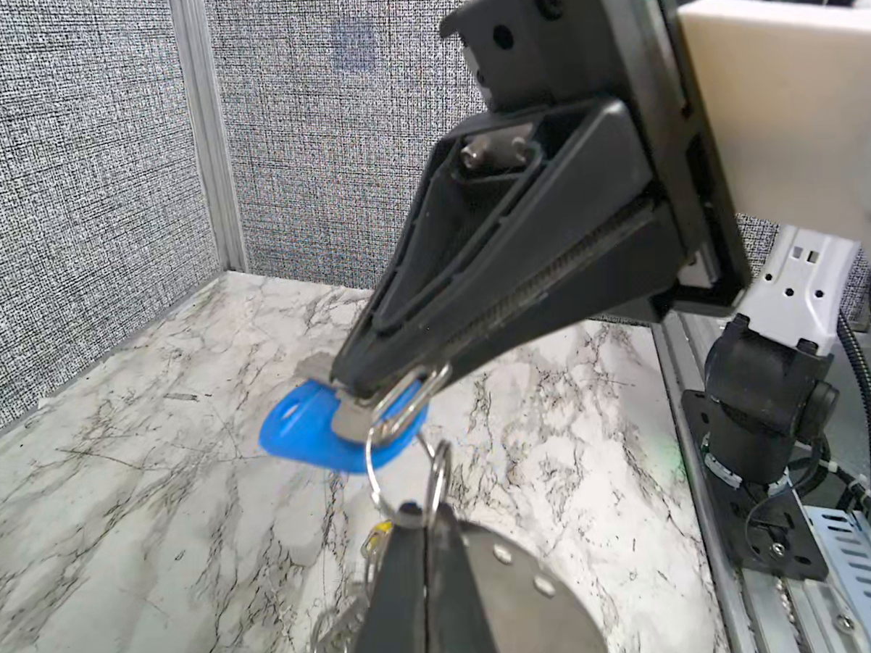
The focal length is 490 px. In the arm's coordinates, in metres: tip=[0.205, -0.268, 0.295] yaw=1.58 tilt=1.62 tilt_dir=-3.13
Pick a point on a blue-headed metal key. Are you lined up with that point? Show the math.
Blue-headed metal key: pixel (306, 433)
Going straight down, the gripper lands: below the picture
Gap right in the picture: about -0.024 m
Gap up in the picture: about 0.017 m
Picture right, in the arm's axes = (cos(yaw), sin(yaw)) = (cos(1.58), sin(1.58)) = (-0.009, 1.000)
Picture up, in the arm's axes = (-sin(yaw), cos(yaw)) = (-1.000, -0.009)
Move = gap right * picture right + gap up * picture up = -0.024 * (-0.009, 1.000) + 0.017 * (-1.000, -0.009) = (-0.017, -0.024) m
Target = tip + move = (0.205, -0.268) + (-0.017, -0.024) = (0.188, -0.292) m
Distance to move = sqrt((-0.017)^2 + (-0.024)^2) = 0.029 m
Lined up (within 0.02 m)? 0.029 >= 0.02, so no
